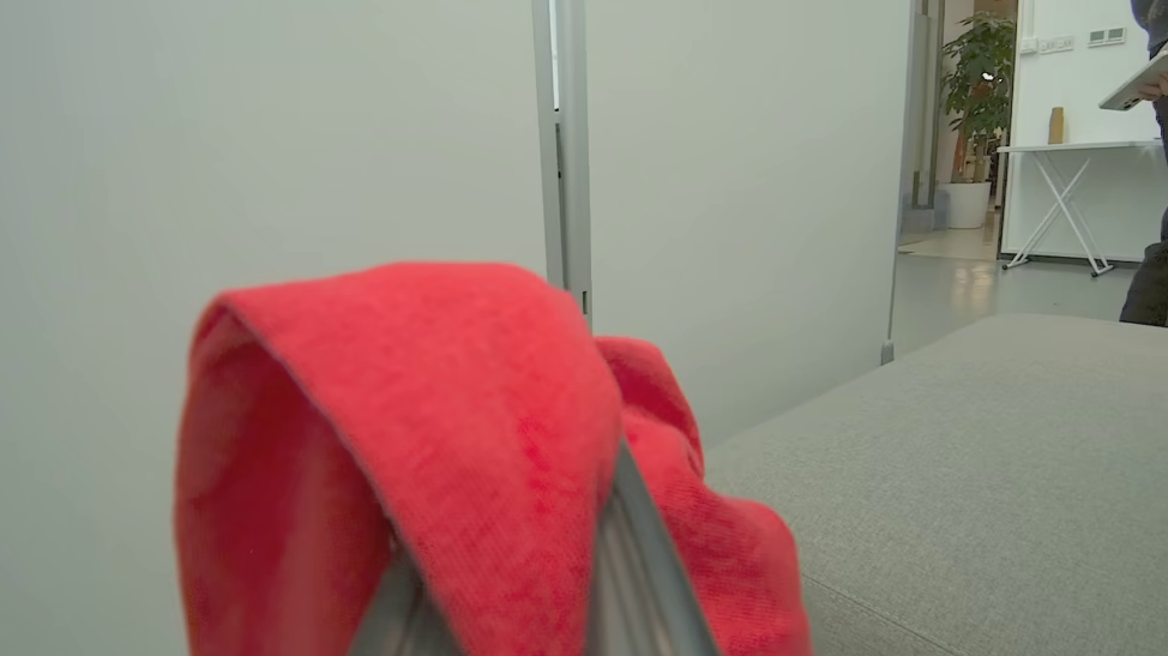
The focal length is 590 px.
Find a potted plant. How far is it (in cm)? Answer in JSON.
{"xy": [975, 86], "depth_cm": 412.8}
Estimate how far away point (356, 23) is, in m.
0.61
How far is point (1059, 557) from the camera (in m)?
0.42
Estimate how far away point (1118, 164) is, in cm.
301.2
